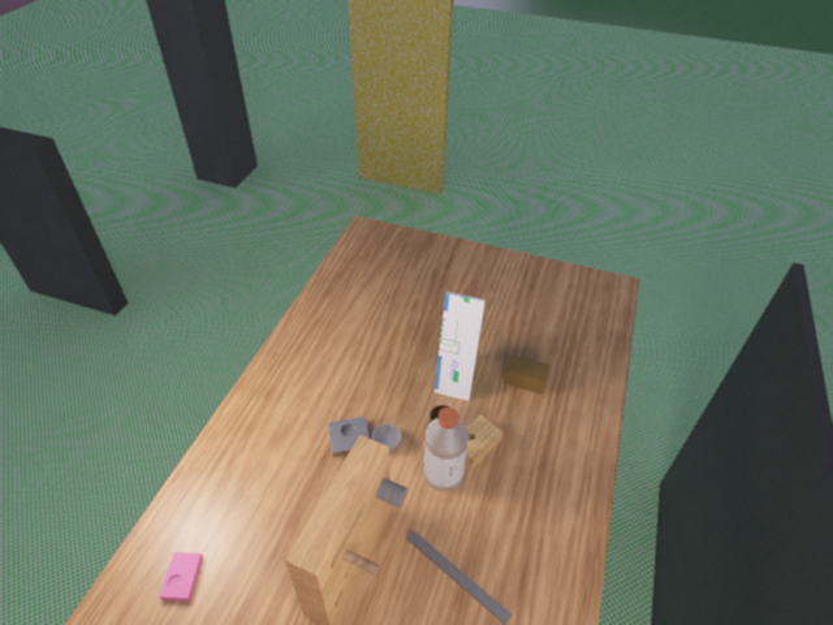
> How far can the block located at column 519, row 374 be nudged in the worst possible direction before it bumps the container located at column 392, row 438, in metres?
0.229 metres
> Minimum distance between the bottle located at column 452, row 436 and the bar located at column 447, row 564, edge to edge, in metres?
0.080 metres
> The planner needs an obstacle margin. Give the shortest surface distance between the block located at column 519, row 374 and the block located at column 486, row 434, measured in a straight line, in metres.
0.105 metres
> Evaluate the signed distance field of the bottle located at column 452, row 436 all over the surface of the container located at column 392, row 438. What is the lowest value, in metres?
0.054 metres
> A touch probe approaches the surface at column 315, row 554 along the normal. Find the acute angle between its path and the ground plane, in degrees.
90°
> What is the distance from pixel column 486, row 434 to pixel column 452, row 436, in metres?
0.150 metres
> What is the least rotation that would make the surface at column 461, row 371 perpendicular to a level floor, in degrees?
12°
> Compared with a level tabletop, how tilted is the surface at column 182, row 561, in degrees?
0°
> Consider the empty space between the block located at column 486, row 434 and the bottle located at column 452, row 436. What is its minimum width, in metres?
0.007 metres
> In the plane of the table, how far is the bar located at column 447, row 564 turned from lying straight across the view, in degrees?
41°
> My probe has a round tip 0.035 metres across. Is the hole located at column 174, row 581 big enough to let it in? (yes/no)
No
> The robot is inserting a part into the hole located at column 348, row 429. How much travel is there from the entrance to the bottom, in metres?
0.011 metres
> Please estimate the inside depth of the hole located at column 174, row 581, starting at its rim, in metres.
0.004 metres
